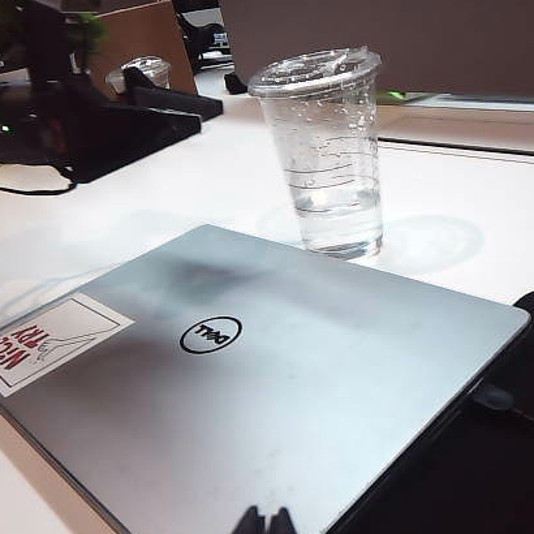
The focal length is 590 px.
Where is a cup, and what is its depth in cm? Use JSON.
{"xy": [315, 95], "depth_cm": 38.1}
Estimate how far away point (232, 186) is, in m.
0.68
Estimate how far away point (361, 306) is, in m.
0.37
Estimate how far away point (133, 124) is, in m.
0.38
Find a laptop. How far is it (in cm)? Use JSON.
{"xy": [232, 371], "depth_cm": 33.9}
